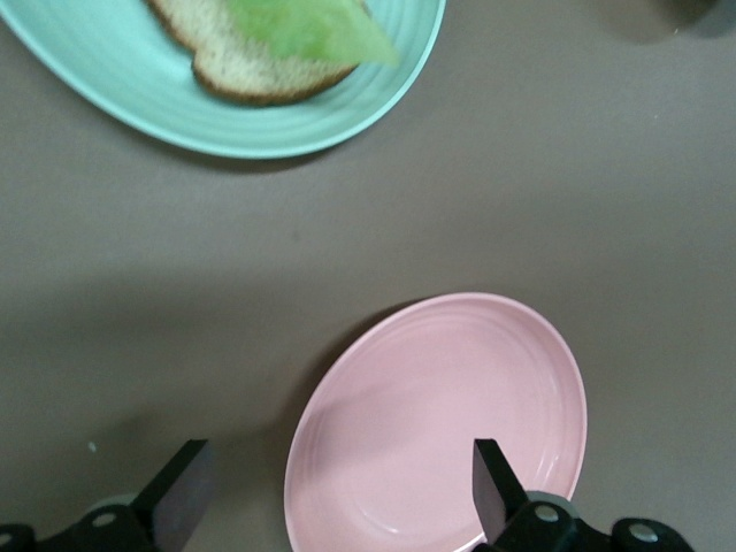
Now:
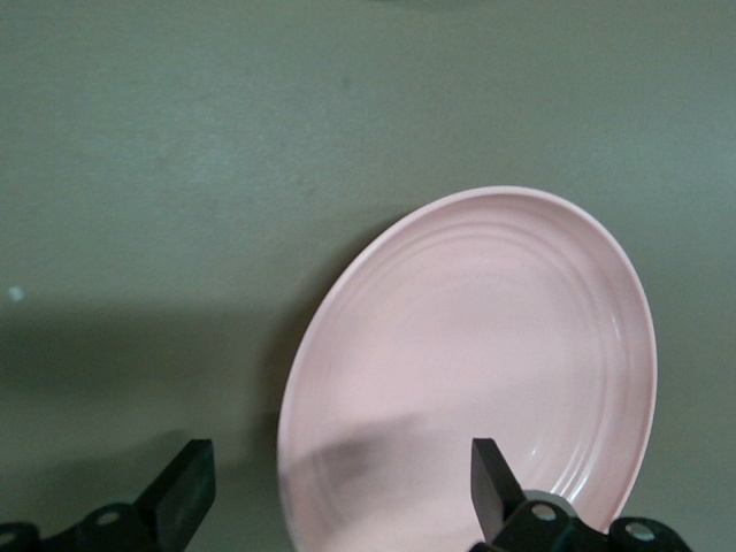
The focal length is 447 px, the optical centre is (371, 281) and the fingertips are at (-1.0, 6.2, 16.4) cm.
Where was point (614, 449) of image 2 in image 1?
[560, 453]
